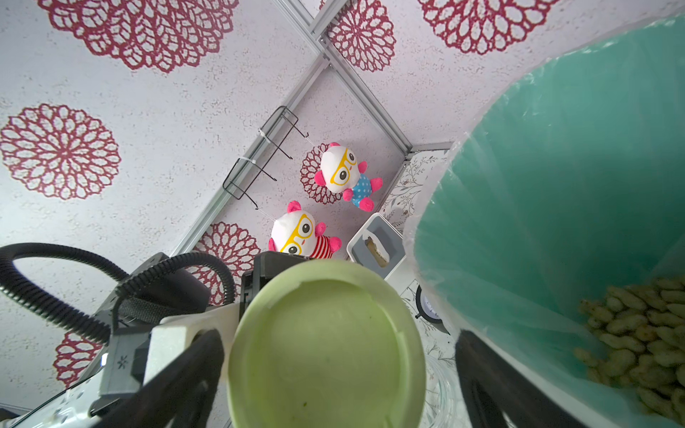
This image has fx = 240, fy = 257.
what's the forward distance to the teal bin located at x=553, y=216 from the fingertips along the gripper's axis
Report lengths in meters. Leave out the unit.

0.150

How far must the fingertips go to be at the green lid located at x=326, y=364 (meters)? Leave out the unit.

0.008

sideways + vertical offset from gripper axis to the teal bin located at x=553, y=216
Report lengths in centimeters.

21.1 to the right and 2.5 down

